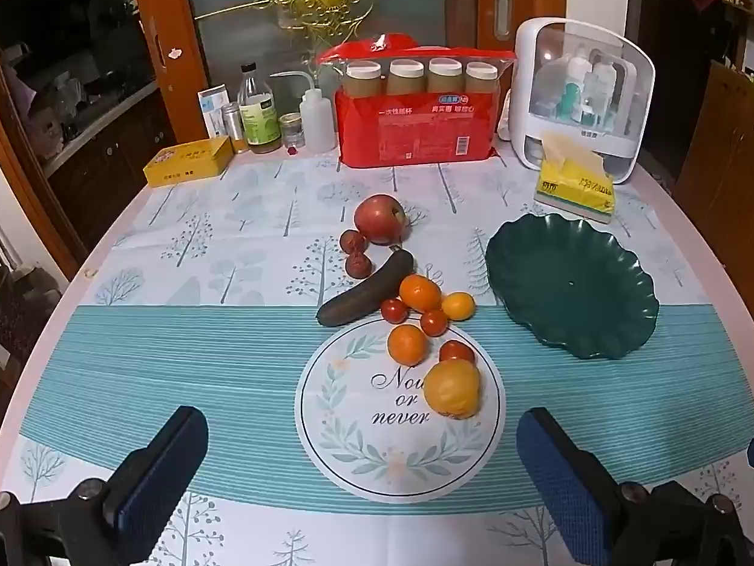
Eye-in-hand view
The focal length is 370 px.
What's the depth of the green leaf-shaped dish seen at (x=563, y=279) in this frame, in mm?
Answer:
420 millimeters
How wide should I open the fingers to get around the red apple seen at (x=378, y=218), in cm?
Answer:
6.7 centimeters
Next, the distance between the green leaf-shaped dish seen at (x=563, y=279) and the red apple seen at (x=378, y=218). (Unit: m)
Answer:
0.249 meters
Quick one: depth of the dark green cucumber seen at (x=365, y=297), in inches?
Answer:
15.7 inches
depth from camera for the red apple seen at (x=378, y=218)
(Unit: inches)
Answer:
17.9 inches
